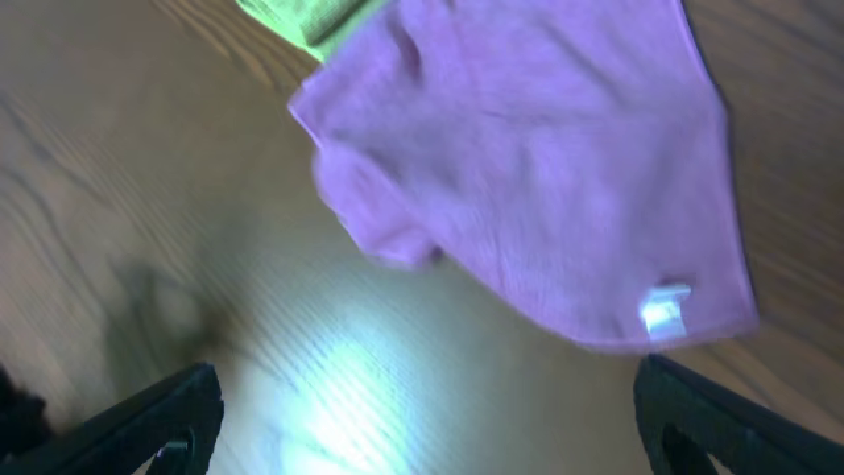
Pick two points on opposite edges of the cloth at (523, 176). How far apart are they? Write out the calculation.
Real size: about 28.4 cm
Endpoints: (315, 176), (729, 176)
Size in the image = 729 - 315 = 414 px
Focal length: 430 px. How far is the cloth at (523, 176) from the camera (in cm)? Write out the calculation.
Depth = focal length * real size / size in the image = 430 * 28.4 / 414 = 29.5 cm
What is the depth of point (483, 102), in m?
0.31
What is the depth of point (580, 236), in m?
0.28
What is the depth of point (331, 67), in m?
0.34
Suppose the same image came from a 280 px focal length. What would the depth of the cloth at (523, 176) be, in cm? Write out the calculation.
Depth = focal length * real size / size in the image = 280 * 28.4 / 414 = 19.2 cm
